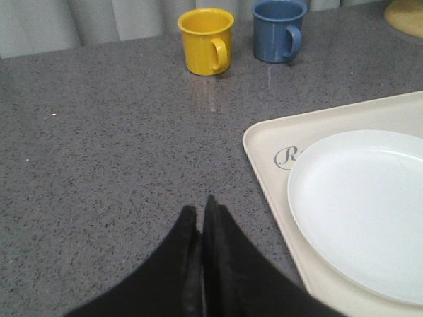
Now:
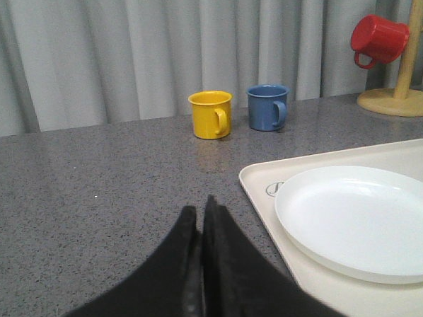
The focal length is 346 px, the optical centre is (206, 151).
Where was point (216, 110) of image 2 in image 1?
[213, 41]
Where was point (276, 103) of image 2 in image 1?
[289, 30]
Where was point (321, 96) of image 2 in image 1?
[341, 5]
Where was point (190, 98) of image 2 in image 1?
[181, 22]
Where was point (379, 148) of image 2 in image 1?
[411, 95]
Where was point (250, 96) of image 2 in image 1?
[256, 18]
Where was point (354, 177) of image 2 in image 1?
[381, 145]
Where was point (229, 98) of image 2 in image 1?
[230, 22]
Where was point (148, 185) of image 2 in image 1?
[135, 148]
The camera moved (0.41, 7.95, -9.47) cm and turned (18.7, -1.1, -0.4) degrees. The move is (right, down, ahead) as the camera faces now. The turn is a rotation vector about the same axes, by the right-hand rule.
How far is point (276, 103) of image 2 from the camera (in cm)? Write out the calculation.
Same point in image 1: (289, 30)
Lens distortion: small
Corrected for the turn = (289, 30) rotated by (-18.7, 1.1, 0.4) degrees = (292, 148)
Shift in y = 148 - 103 = 45 px
Pixels from centre = 148 - 151 = -3 px
Depth = (focal length × move down - pixels from centre × move ahead) / shift = (346 × 7.95 - (-3) × (-9.47)) / 45 = (2750.7 - 28.41) / 45 = 2722.29 / 45 = 60.5 cm
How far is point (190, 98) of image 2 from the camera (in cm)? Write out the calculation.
Same point in image 1: (181, 22)
Lens distortion: small
Corrected for the turn = (181, 22) rotated by (-18.7, 1.1, 0.4) degrees = (190, 140)
Shift in y = 140 - 98 = 42 px
Pixels from centre = 140 - 151 = -11 px
Depth = (focal length × move down - pixels from centre × move ahead) / shift = (346 × 7.95 - (-11) × (-9.47)) / 42 = (2750.7 - 104.17) / 42 = 2646.53 / 42 = 63.0 cm
